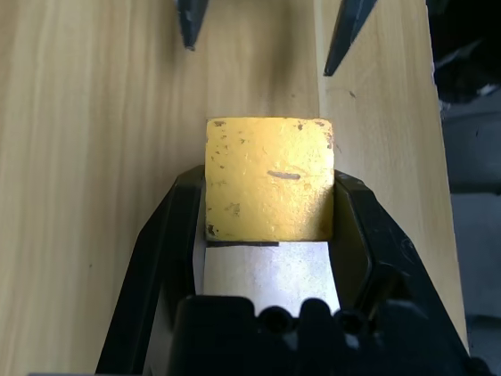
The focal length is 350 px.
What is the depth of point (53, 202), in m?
0.237
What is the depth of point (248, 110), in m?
0.257
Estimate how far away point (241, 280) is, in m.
0.233
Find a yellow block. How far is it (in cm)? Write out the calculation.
Position in the image: (270, 166)
Edges: (206, 179), (332, 179)
Size in pixels = 332 - 206 = 126 px
Actual size ≈ 4.0 cm
Distance from the camera = focal length · actual size / size in pixels = 350 · 4.0 / 126 = 11.1 cm
